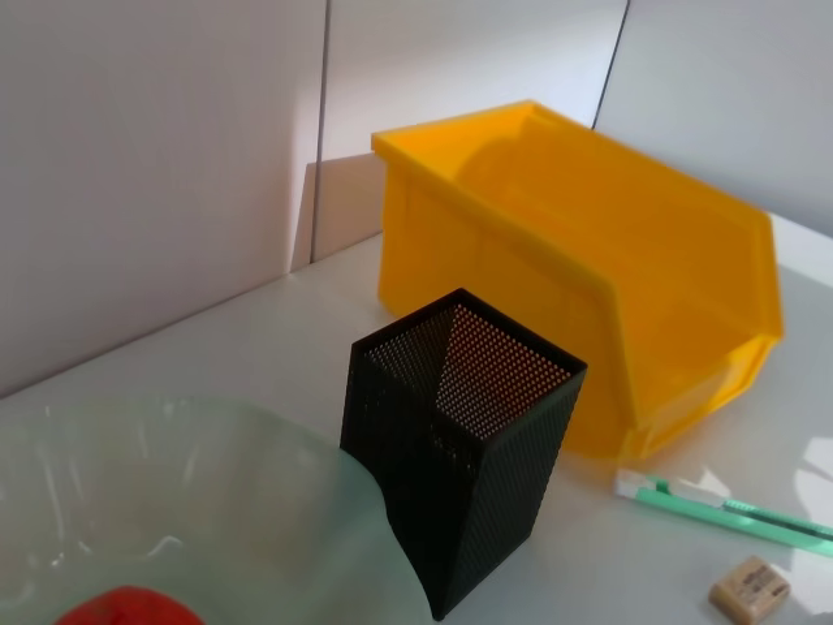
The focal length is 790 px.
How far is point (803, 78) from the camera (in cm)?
69.7
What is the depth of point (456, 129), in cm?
49.6
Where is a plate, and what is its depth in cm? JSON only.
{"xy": [262, 470], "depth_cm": 35.2}
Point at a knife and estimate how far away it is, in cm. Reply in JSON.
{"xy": [729, 512], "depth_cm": 40.9}
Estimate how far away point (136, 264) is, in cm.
44.7
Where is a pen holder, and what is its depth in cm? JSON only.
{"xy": [462, 444], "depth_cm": 29.4}
